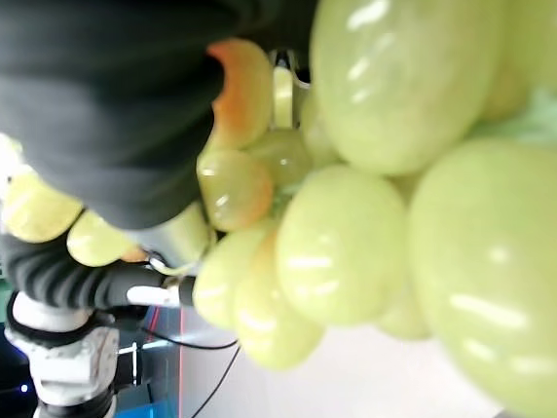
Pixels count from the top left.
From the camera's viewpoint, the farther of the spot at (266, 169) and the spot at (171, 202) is the spot at (266, 169).
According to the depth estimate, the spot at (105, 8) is 4 centimeters from the camera.
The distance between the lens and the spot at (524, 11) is 5 centimeters.
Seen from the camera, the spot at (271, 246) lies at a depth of 8 centimeters.
